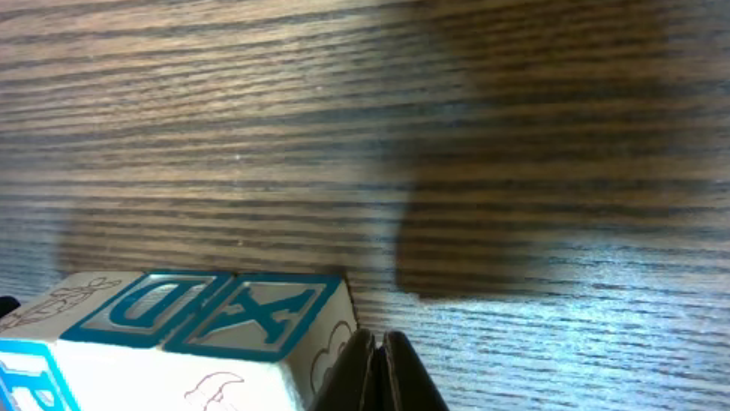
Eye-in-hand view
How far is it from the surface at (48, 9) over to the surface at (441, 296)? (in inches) 4.3 in
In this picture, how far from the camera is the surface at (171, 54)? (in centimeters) 10.4 cm
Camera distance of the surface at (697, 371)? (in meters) 0.092 m
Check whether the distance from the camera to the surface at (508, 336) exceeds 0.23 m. no
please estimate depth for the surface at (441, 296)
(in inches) 4.2 in
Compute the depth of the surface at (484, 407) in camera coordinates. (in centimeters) 11.4 cm
